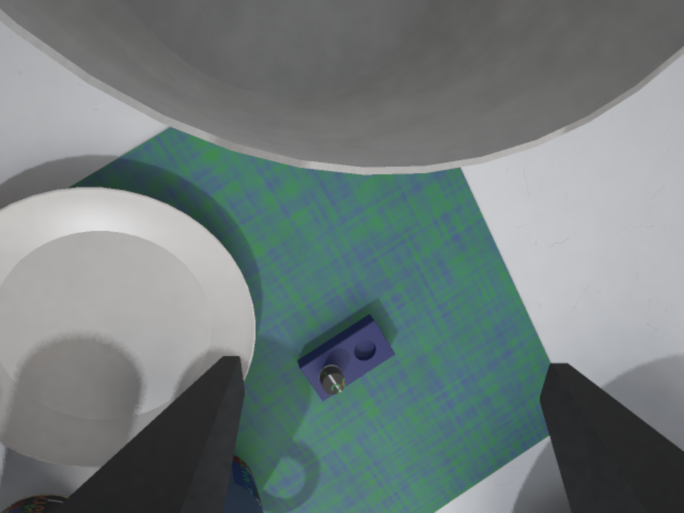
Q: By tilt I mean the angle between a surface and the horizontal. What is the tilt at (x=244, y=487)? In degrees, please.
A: approx. 86 degrees
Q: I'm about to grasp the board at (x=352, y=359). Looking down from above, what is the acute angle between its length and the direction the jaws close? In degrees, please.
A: approx. 31 degrees
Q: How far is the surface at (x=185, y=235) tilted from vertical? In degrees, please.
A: approx. 66 degrees
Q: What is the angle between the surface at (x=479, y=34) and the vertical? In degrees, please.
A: approx. 8 degrees
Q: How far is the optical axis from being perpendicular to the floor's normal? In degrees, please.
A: approx. 69 degrees
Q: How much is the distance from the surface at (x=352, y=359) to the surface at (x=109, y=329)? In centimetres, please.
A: approx. 16 cm
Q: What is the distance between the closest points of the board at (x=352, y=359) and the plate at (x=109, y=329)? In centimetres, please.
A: approx. 3 cm
